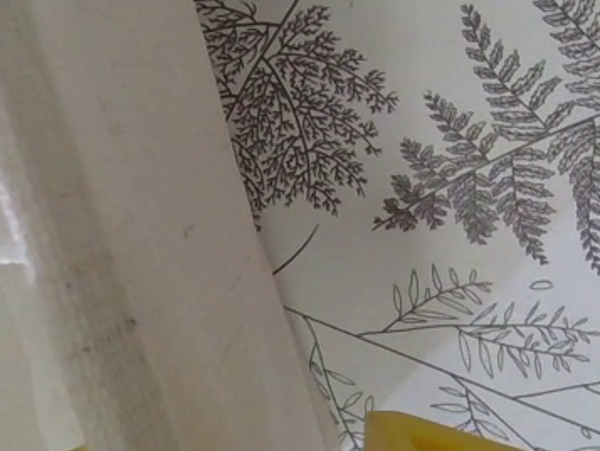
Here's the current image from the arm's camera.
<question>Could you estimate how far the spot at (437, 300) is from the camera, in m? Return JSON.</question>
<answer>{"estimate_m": 0.159}</answer>
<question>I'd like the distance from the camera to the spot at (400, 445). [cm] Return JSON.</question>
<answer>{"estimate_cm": 8.0}</answer>
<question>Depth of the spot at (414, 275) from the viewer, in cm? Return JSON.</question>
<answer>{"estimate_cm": 15.9}</answer>
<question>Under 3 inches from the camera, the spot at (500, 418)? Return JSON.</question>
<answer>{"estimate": false}</answer>
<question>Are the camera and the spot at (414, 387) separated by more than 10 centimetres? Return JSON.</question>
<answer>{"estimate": true}</answer>
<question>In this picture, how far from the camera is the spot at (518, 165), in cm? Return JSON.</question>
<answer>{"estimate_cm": 15.2}</answer>
